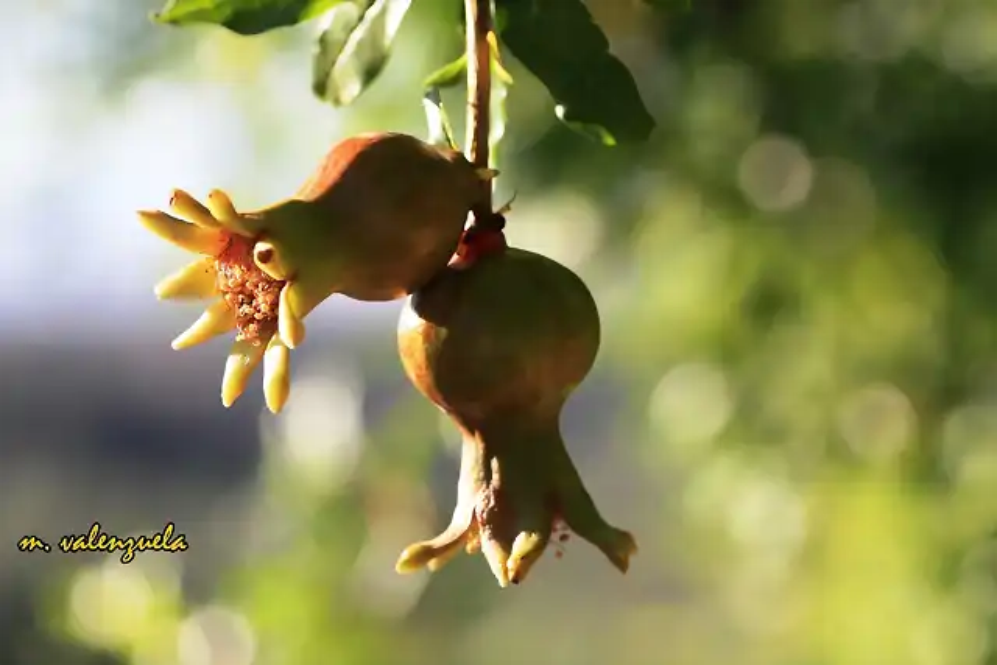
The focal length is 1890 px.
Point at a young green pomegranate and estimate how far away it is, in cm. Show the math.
Position in the image: (317, 248)
Endpoints: (173, 341), (488, 170)
Size in the image = √((488 − 173)² + (341 − 170)²) = 358 px
Real size ≈ 6.0 cm
Distance from the camera = focal length × real size / size in the image = 1890 × 6.0 / 358 = 31.7 cm
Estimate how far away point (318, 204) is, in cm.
31.4
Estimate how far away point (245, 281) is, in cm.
31.4
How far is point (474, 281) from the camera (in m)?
0.33
